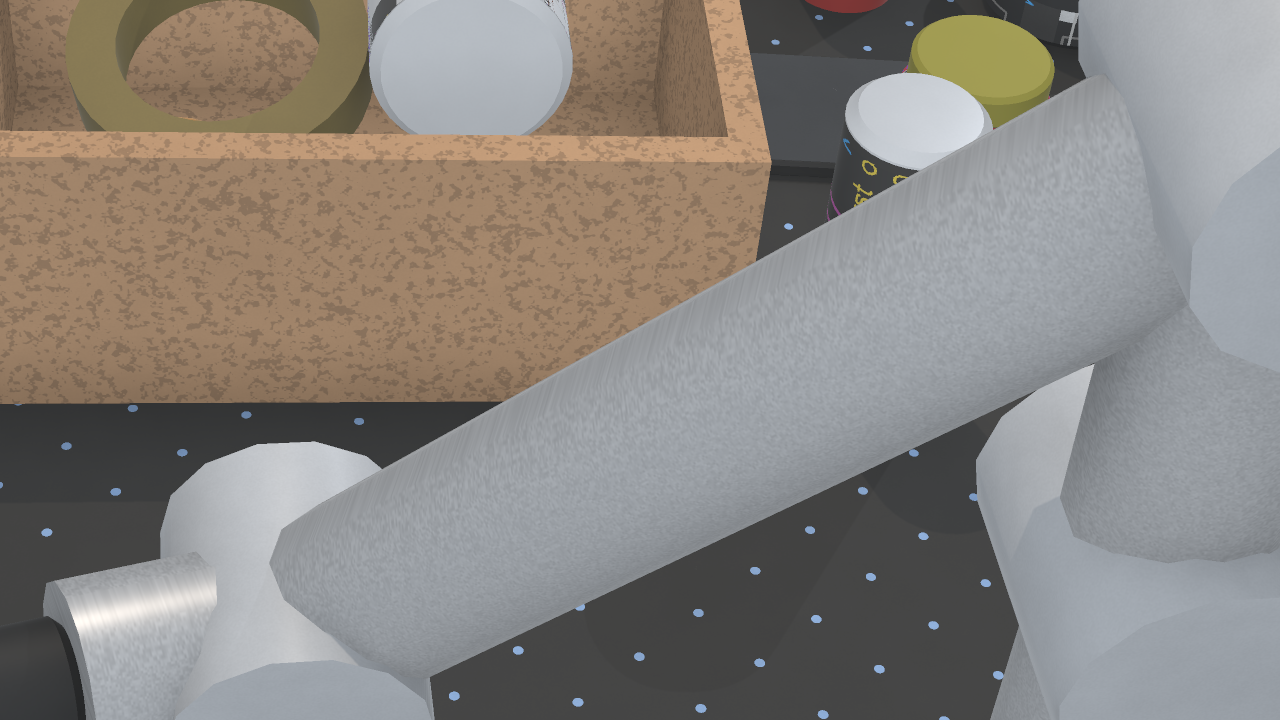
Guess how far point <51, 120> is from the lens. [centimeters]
around 102.1 cm
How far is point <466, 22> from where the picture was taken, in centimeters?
around 86.8 cm
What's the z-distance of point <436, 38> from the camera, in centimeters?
around 87.1 cm
